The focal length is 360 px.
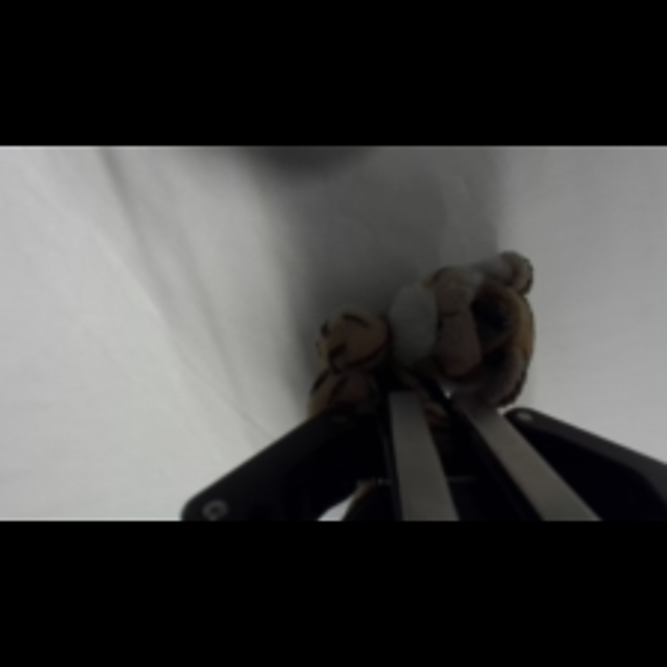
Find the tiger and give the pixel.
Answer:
(448, 334)

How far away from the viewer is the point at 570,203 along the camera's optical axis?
0.567ft

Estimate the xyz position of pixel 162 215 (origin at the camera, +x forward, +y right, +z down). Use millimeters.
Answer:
(183, -87, -62)

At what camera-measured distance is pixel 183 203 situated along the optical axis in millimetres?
180

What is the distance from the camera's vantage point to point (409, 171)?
0.563 ft

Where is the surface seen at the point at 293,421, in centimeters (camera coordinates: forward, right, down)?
(21.3, -2.5, 4.9)

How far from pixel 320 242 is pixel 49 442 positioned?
0.209m

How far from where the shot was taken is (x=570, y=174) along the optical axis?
0.169 metres

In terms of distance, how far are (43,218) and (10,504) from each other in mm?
193

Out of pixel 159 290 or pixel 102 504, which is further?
pixel 102 504

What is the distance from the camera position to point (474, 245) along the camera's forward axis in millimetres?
180

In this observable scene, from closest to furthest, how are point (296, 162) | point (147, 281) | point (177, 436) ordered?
point (296, 162) → point (147, 281) → point (177, 436)

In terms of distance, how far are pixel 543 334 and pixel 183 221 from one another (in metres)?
0.197

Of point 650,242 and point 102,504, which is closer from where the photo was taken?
point 650,242

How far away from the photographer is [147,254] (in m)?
0.188

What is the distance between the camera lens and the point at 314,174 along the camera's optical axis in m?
0.174

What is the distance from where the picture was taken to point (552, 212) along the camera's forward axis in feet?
0.572

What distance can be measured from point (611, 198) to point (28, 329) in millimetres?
313
